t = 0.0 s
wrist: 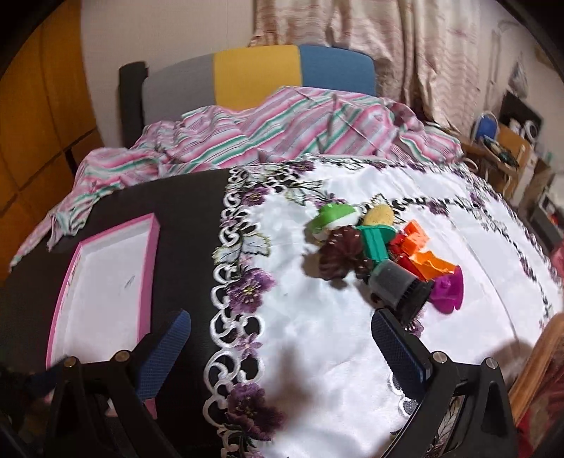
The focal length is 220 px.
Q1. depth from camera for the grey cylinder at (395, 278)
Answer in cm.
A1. About 20.2 centimetres.

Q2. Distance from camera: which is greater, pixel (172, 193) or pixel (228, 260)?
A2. Pixel (172, 193).

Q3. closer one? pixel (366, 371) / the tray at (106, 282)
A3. Pixel (366, 371).

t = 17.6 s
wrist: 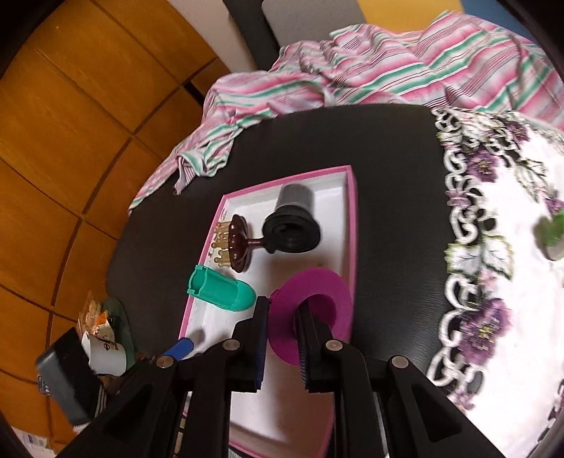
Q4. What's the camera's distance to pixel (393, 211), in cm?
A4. About 20.3 centimetres.

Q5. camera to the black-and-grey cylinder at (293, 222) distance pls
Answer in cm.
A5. About 20.1 centimetres.

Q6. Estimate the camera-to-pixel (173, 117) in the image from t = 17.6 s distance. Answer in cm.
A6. About 79.6 centimetres.

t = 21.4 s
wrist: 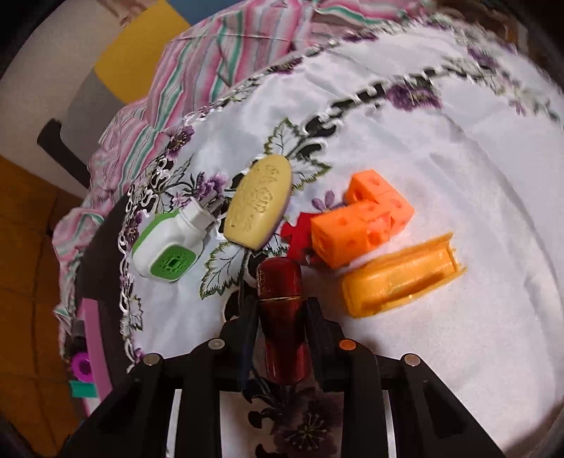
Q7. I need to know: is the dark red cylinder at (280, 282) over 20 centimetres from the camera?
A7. No.

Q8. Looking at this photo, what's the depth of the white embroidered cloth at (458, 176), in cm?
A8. About 10.6 centimetres.

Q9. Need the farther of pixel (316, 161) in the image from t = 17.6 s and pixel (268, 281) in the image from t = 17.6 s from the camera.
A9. Pixel (316, 161) in the image from t = 17.6 s.

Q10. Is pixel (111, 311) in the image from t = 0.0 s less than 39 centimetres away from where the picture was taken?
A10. Yes.

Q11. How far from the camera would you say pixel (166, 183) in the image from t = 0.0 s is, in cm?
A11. About 44.9 centimetres.

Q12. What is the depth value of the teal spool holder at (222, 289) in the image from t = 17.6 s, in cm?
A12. About 22.3 centimetres.

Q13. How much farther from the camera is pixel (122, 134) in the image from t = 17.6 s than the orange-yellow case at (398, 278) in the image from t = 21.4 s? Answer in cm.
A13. 50.9 centimetres.

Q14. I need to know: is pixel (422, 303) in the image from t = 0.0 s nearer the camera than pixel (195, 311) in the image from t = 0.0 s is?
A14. Yes.

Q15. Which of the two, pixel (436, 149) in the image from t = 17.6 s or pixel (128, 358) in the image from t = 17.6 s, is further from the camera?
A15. Pixel (128, 358) in the image from t = 17.6 s.

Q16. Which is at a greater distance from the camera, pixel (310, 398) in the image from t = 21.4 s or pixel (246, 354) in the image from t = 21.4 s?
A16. Pixel (310, 398) in the image from t = 21.4 s.

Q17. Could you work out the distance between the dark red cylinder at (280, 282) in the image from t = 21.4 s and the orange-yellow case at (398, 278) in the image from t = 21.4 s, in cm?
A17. About 6.6 centimetres.

